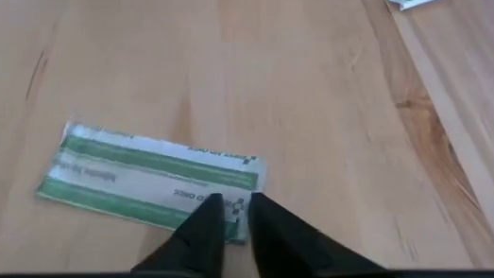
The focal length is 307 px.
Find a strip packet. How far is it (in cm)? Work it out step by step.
Pixel: (151, 180)
Opposite edges: (55, 157), (249, 201)
Size in pixels = sqrt((249 - 55)**2 + (201 - 157)**2) = 199 px
Physical size ~ 5.4 cm
Distance = focal length * physical size / size in pixels = 307 * 5.4 / 199 = 8.3 cm
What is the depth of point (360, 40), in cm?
10.2
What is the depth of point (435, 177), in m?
0.08
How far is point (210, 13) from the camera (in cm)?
10.6
